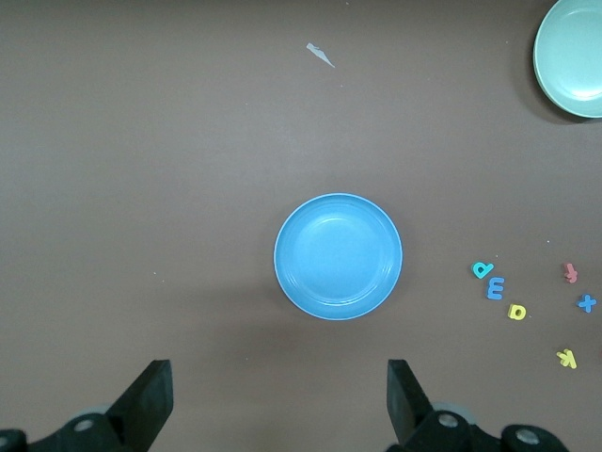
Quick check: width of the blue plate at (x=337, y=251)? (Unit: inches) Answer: 7.7 in
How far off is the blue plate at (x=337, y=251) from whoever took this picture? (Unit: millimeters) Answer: 579 mm
